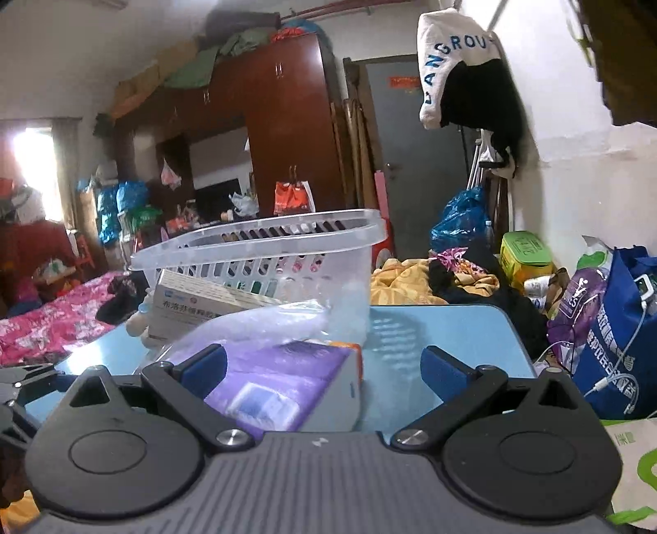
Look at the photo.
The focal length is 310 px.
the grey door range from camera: 2.38 m.
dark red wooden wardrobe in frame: Yes.
